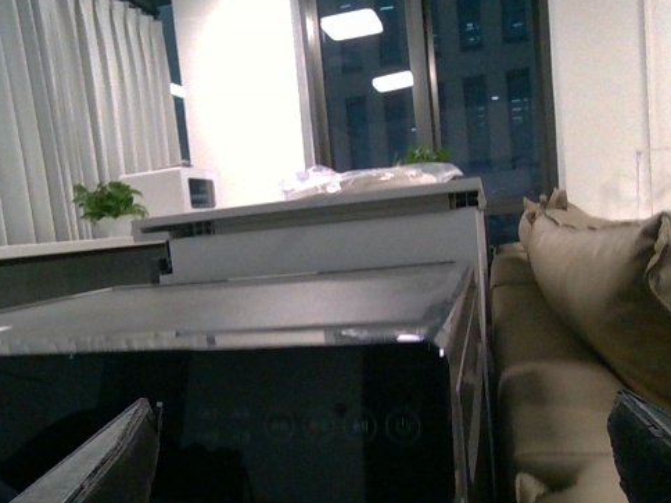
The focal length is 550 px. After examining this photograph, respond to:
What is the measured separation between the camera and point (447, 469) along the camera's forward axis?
268 mm

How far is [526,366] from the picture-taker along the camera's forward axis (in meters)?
0.789

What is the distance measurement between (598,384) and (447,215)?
1.018ft

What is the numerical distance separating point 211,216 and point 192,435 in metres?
0.647

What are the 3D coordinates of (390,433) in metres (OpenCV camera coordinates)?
(0.028, 0.092, 0.276)

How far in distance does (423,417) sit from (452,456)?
0.92 inches

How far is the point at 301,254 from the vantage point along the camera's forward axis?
884 mm

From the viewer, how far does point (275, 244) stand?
897 mm

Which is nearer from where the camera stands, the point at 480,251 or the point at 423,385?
the point at 423,385

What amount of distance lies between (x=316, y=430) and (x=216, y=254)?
2.200ft

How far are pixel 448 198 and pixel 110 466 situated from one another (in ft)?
2.596

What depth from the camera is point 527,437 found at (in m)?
0.549

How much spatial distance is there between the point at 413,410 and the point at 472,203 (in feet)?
1.950

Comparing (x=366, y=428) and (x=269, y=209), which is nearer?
(x=366, y=428)

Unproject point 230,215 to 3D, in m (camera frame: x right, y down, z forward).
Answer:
(-0.173, -0.059, 0.913)

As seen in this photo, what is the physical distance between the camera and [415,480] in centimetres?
27.1

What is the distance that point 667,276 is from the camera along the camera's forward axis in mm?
542

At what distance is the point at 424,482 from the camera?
269mm

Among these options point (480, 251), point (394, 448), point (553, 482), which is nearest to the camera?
point (394, 448)

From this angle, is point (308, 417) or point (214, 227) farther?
point (214, 227)

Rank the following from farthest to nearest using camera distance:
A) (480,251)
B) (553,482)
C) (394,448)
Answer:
(480,251) > (553,482) > (394,448)

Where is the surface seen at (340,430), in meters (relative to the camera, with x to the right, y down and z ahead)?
(0.002, 0.093, 0.283)

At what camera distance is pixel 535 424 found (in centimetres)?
57.7
